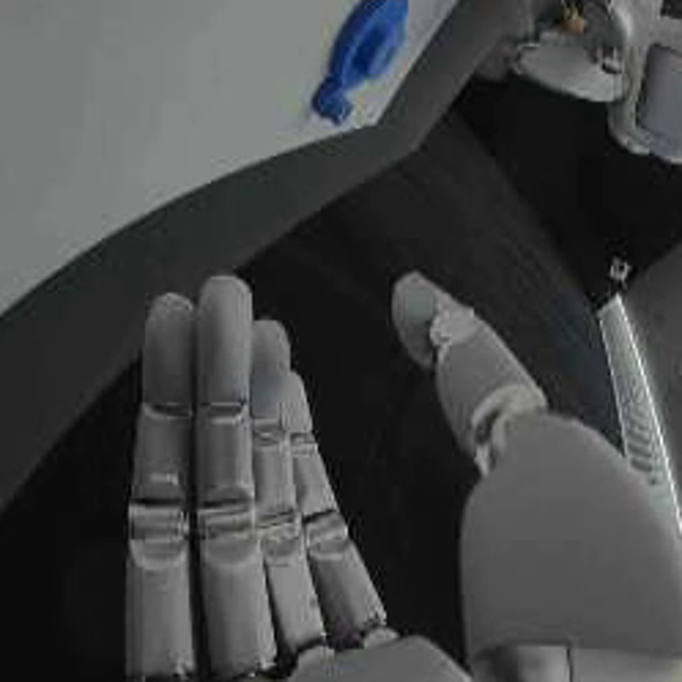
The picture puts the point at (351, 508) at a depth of 596 mm.
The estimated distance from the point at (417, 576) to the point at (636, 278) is 2142 mm.
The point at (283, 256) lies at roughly 779 mm from the camera.
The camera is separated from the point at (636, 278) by 1779 mm.
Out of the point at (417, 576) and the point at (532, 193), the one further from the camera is the point at (532, 193).
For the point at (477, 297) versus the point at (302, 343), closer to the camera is the point at (302, 343).
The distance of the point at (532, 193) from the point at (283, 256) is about 1662 mm.
